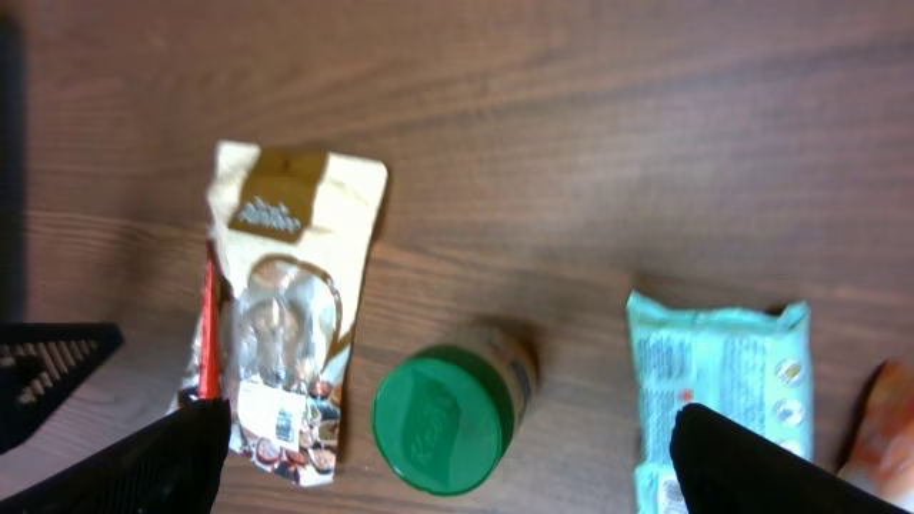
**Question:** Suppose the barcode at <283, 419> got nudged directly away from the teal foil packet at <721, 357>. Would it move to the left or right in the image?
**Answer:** left

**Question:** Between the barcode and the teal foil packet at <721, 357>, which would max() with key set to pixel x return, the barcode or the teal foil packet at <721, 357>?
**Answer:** the teal foil packet

